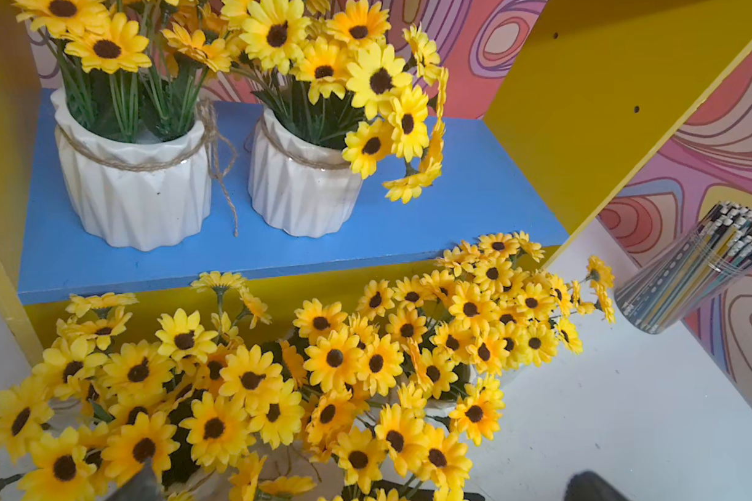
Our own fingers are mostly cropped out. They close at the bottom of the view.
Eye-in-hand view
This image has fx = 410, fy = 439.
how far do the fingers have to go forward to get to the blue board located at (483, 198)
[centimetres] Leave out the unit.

36.9

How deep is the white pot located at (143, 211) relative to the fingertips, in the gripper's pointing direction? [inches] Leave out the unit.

7.1

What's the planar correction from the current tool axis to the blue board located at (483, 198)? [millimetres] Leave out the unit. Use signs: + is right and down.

+135, +59

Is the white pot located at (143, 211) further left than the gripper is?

Yes

